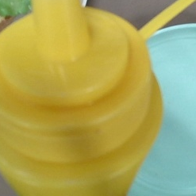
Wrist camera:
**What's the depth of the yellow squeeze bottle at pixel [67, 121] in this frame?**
around 7.5 centimeters

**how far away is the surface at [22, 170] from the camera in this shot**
around 7.8 centimeters

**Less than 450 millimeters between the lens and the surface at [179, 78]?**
yes

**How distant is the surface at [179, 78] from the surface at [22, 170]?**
around 23.9 centimeters

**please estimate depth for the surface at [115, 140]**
around 8.0 centimeters

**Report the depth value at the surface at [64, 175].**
around 7.9 centimeters

